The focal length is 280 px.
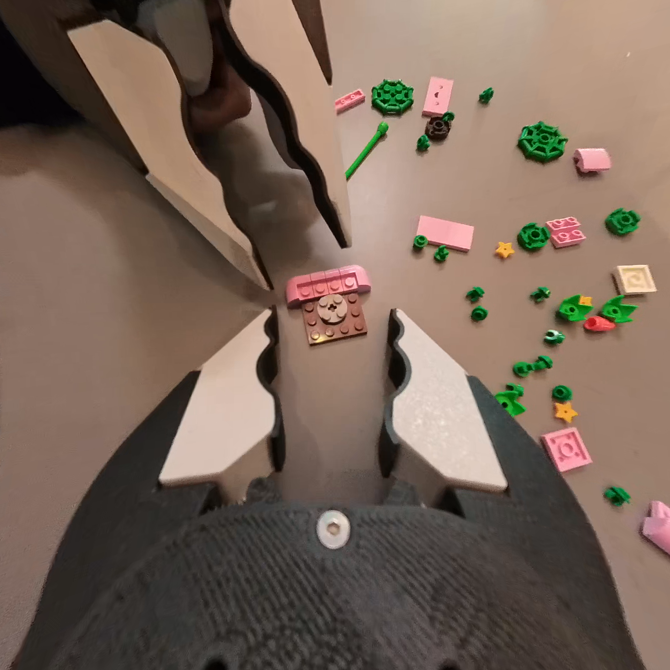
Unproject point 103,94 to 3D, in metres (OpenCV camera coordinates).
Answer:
(-0.077, -0.080, 0.094)

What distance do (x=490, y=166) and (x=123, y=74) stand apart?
0.193 m

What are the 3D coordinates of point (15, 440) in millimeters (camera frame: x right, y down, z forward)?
(-160, 53, 141)

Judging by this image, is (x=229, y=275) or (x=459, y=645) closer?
(x=459, y=645)

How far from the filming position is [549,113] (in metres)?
0.191

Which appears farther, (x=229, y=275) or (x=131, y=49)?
(x=229, y=275)

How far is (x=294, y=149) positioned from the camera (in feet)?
0.395

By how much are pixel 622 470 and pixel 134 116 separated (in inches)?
9.93

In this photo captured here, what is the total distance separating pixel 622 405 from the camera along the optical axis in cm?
14.1

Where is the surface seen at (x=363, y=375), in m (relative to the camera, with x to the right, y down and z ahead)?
(0.015, 0.021, 0.147)

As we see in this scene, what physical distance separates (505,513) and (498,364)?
108 millimetres

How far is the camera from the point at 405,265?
16.4cm

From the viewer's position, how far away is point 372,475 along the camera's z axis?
0.442 feet

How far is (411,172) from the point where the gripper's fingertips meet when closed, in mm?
107

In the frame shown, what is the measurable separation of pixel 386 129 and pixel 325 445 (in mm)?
199

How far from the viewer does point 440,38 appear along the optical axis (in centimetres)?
21.1

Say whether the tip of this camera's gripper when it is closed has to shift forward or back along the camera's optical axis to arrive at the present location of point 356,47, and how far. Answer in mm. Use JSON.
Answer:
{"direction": "forward", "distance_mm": 58}

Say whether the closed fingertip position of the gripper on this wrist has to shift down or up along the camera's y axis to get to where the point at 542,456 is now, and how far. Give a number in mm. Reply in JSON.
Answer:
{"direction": "down", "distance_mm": 43}

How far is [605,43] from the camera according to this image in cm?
20.7

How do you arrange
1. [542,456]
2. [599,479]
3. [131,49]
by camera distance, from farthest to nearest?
[599,479], [131,49], [542,456]

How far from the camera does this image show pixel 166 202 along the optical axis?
177mm

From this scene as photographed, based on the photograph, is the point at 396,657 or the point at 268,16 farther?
the point at 268,16

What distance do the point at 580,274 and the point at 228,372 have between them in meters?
0.194

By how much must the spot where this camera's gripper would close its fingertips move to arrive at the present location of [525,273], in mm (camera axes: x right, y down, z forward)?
(109, -21, 8)

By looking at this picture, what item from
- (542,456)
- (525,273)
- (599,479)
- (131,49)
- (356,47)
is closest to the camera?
(542,456)

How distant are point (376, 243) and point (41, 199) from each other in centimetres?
21.4

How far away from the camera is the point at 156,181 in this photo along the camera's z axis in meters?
0.106
